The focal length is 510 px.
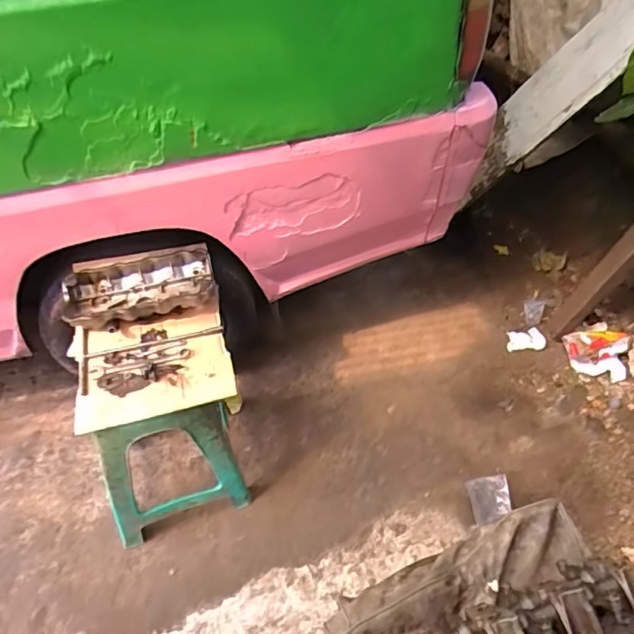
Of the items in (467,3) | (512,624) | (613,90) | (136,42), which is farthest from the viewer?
(613,90)

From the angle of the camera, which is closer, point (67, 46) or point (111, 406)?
point (67, 46)

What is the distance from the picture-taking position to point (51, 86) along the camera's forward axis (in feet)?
2.823

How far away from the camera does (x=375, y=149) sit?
1.106m

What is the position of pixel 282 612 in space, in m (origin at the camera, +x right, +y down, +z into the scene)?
(-0.081, 0.694, 1.214)

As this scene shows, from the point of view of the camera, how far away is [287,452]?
4.804 feet

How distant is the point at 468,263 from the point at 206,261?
112.7cm

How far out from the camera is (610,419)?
1.458 m

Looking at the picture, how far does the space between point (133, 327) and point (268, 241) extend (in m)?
0.363

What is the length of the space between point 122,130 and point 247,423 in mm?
871

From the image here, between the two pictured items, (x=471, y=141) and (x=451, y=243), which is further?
(x=451, y=243)

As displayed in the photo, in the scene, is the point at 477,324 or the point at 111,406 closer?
the point at 111,406

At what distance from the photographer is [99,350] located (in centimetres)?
109.6

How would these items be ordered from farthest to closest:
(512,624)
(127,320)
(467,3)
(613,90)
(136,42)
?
1. (613,90)
2. (127,320)
3. (467,3)
4. (136,42)
5. (512,624)

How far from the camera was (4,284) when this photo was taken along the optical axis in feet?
3.679

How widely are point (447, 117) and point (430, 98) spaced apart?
6.7 cm

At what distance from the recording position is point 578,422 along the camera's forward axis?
1.471 meters

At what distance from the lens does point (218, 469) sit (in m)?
1.194

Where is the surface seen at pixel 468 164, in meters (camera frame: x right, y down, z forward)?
(0.360, -0.363, 1.213)

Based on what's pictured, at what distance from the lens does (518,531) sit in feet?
2.410

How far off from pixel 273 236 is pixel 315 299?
1.862ft

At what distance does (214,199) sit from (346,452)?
78.8cm

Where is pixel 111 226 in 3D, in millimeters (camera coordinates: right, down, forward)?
(-430, -190, 1084)
